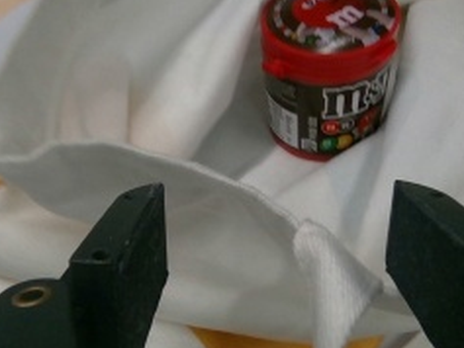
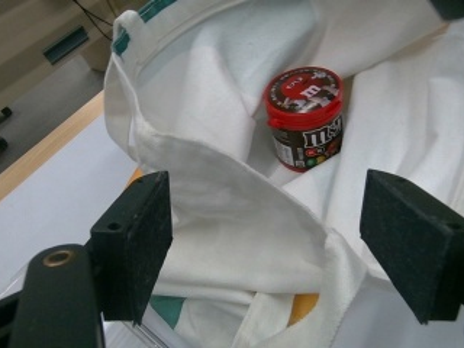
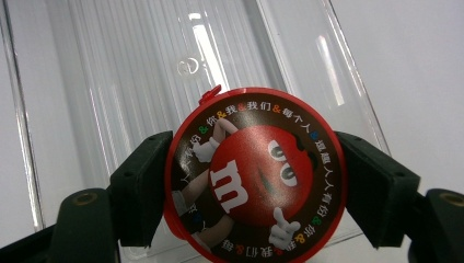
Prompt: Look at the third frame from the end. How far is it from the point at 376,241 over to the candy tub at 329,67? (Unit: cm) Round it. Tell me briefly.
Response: It comes to 8 cm.

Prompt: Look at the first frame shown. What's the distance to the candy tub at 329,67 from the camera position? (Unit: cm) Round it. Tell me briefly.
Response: Estimated at 19 cm.

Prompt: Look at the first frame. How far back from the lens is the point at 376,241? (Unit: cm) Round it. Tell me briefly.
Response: Looks like 18 cm.

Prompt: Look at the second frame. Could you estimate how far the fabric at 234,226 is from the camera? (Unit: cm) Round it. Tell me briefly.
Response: Depth: 20 cm.

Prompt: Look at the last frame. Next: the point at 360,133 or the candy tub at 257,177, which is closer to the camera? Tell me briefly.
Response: The candy tub at 257,177 is closer to the camera.

